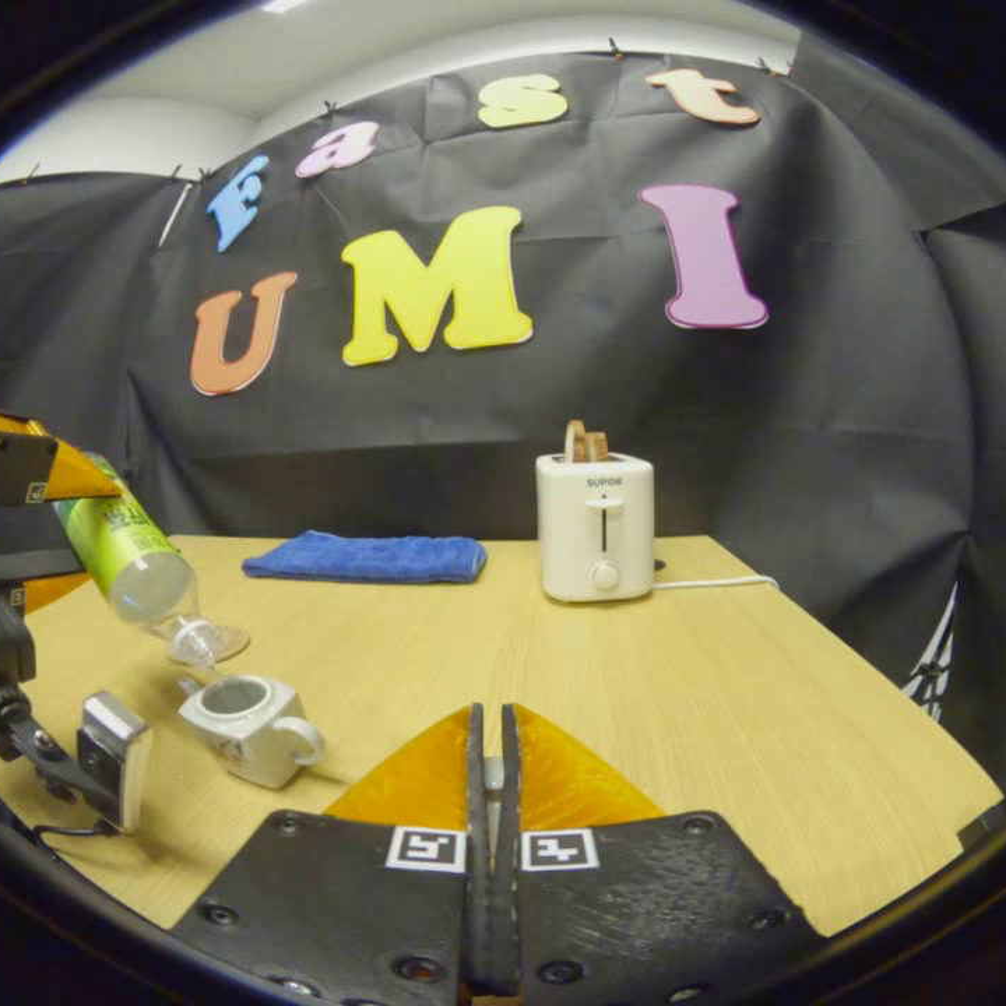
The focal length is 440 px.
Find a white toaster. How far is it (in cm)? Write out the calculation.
Location: (598, 514)
Edge pixels: (538, 528), (652, 526)
Apparent size = √((652 - 538)² + (528 - 526)²) = 114 px
Real size ≈ 12.3 cm
Depth = focal length · real size / apparent size = 440 · 12.3 / 114 = 47.5 cm
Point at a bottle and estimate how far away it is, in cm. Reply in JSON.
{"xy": [144, 577], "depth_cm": 18.6}
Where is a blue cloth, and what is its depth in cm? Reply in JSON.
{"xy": [319, 556], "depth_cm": 61.8}
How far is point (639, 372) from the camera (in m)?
0.609
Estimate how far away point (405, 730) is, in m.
0.263
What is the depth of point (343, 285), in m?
0.710
